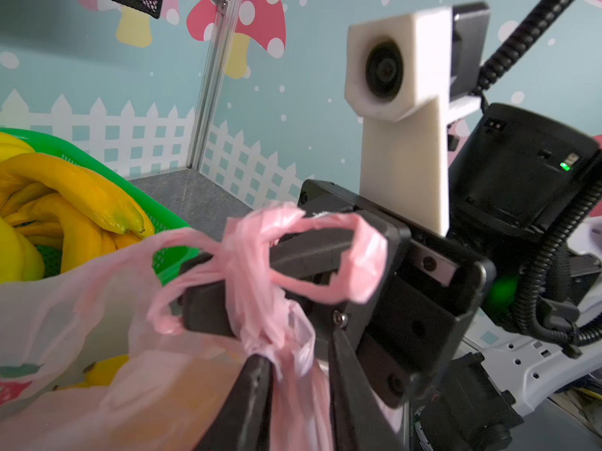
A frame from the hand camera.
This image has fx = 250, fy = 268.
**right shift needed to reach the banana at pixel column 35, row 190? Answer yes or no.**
No.

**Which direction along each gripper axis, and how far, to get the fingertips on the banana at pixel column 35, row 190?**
35.7 centimeters to the left / 3.4 centimeters down / 25.9 centimeters forward.

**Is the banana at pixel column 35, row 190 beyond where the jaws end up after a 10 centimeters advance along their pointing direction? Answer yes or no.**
Yes.

